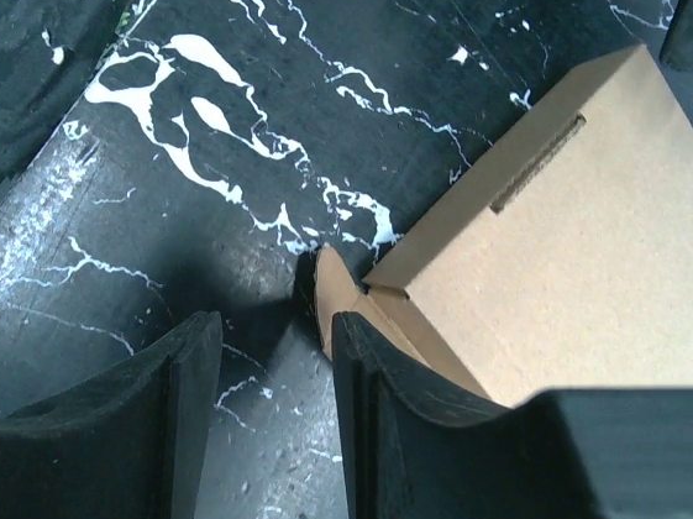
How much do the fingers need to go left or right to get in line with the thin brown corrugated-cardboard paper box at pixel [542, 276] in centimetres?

9.0 to the right

